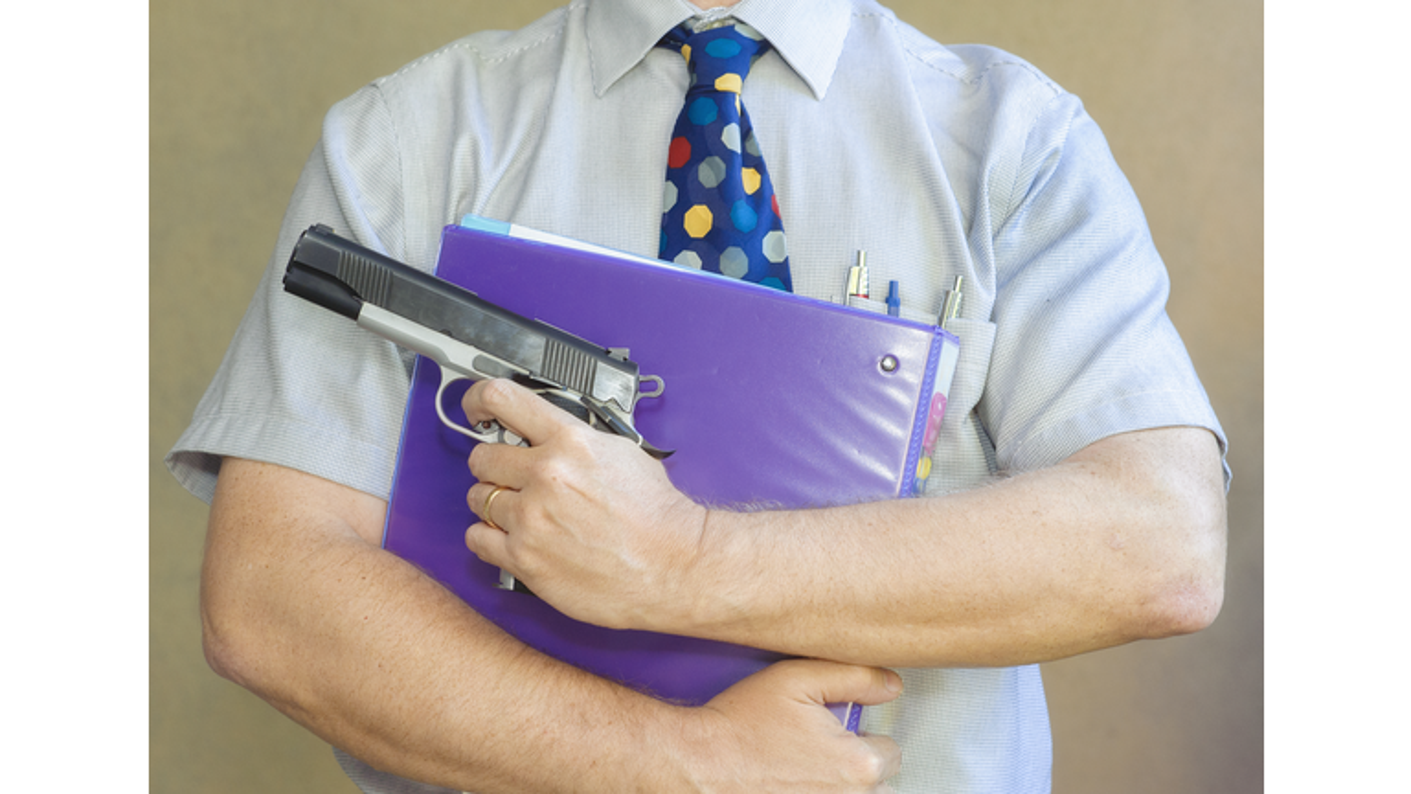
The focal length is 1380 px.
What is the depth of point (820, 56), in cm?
84.8
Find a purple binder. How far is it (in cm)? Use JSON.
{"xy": [715, 414], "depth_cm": 72.3}
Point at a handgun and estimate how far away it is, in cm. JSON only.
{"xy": [469, 335], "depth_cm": 70.9}
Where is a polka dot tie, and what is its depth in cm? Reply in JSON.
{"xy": [721, 166], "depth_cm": 80.0}
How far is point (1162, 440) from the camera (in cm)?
72.5
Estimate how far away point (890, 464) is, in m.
0.71
